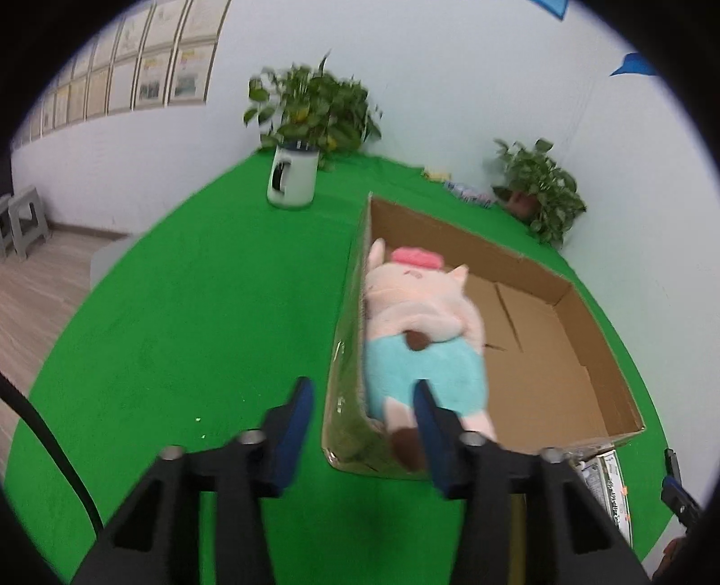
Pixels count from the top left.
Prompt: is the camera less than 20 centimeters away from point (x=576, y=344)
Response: no

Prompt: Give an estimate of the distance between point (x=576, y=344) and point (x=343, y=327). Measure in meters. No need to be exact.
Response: 0.44 meters

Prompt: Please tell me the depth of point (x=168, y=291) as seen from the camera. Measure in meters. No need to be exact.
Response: 0.25 meters

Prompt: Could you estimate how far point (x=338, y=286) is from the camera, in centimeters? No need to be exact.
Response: 34 centimeters

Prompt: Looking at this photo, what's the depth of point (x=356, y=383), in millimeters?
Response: 154 millimeters

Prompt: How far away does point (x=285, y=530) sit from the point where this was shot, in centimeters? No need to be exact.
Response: 14 centimeters

